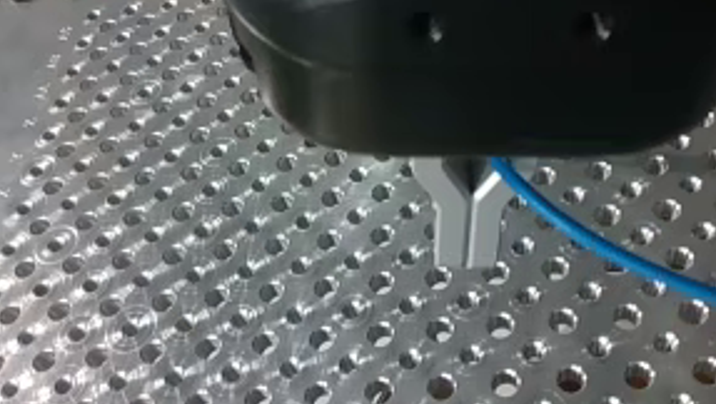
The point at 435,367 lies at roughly 24.2 centimetres from the camera.
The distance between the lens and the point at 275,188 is 30.1 centimetres.
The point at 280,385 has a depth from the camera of 25.1 centimetres.
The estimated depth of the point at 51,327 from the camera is 28.5 centimetres.
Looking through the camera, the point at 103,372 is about 26.9 centimetres away.
